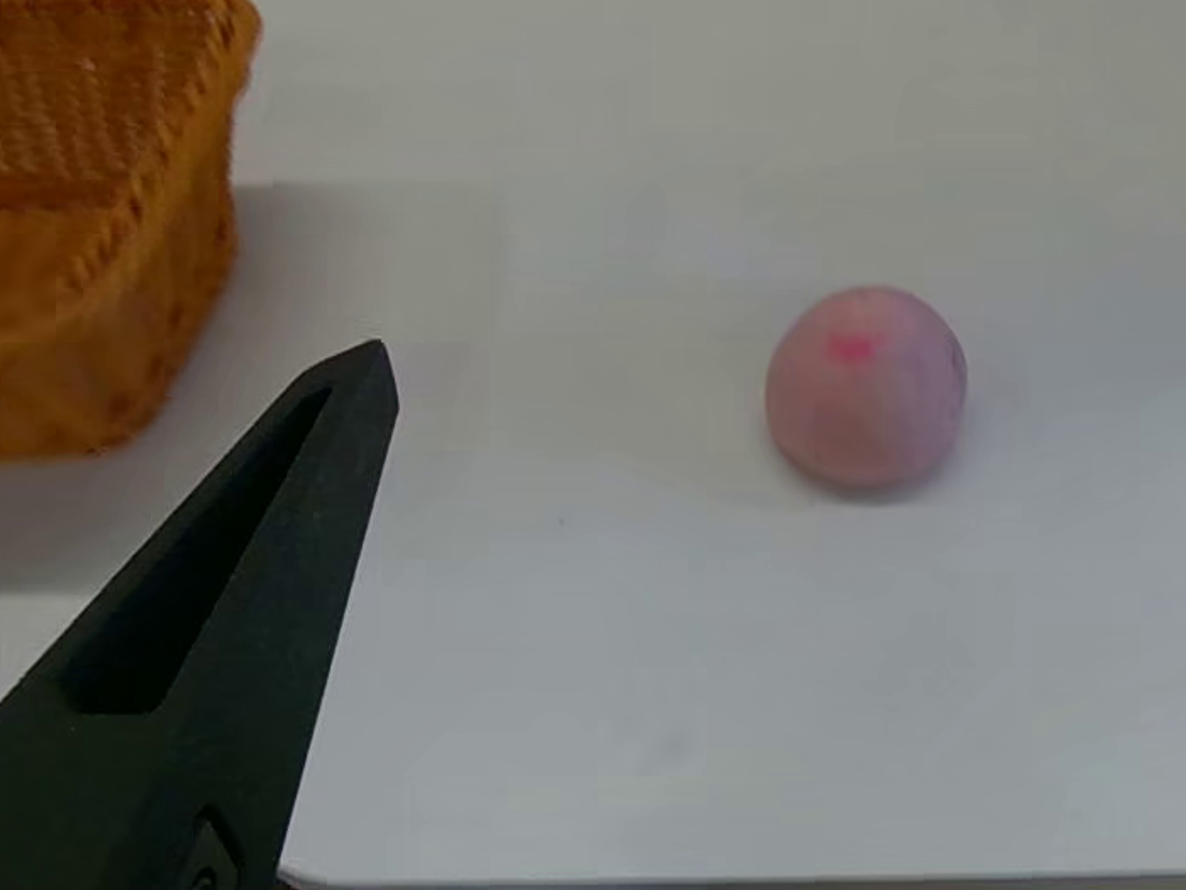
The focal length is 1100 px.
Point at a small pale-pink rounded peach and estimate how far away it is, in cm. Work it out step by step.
Pixel: (868, 378)
Edges: (865, 287), (865, 489)
Apparent size = 489 - 287 = 202 px
Actual size ≈ 5.7 cm
Depth = focal length * actual size / apparent size = 1100 * 5.7 / 202 = 31.0 cm
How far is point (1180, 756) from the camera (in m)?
0.260
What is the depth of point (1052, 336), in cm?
35.6
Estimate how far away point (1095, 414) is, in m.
0.333
